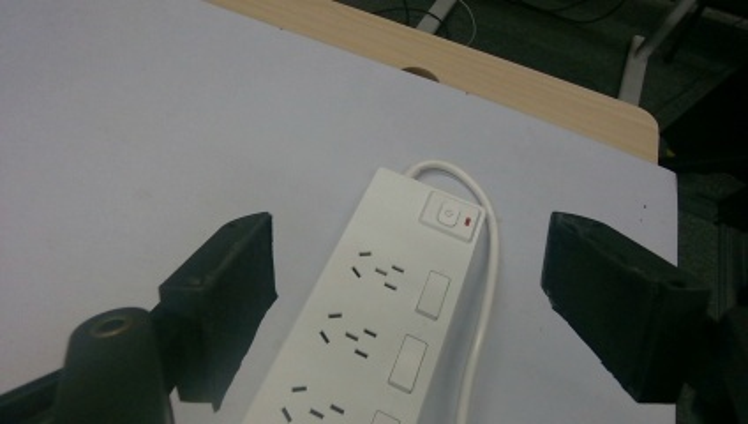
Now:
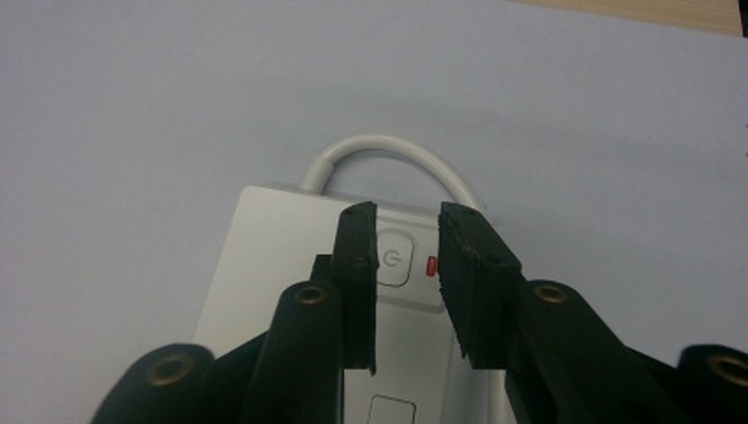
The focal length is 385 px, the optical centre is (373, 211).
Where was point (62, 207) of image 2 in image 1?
[267, 158]
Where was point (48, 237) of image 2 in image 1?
[258, 171]
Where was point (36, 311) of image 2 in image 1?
[247, 205]
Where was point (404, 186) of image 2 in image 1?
[455, 192]
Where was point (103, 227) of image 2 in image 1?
[288, 173]
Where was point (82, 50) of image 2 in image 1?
[287, 82]
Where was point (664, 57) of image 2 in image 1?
[608, 162]
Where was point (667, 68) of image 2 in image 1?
[608, 168]
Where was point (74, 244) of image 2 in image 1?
[271, 178]
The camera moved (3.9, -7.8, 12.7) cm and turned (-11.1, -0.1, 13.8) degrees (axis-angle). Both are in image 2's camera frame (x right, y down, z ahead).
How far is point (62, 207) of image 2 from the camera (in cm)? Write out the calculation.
Same point in image 1: (267, 158)
Lens distortion: small
Corrected for the turn = (267, 158) rotated by (11.1, 0.1, -13.8) degrees = (244, 108)
Parallax in x = 244 − 62 = 182 px
Pixels from centre = 244 − 373 = -129 px
Depth = (focal length × move right − pixels from centre × move ahead) ÷ parallax = (385 × 3.9 − (-129) × 12.7) ÷ 182 = (1501.5 − (-1638.3)) ÷ 182 = 3139.8 ÷ 182 = 17.3 cm
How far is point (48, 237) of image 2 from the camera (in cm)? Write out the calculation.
Same point in image 1: (258, 171)
Lens distortion: small
Corrected for the turn = (258, 171) rotated by (11.1, 0.1, -13.8) degrees = (239, 124)
Parallax in x = 239 − 48 = 191 px
Pixels from centre = 239 − 373 = -134 px
Depth = (focal length × move right − pixels from centre × move ahead) ÷ parallax = (385 × 3.9 − (-134) × 12.7) ÷ 191 = (1501.5 − (-1701.8)) ÷ 191 = 3203.3 ÷ 191 = 16.8 cm
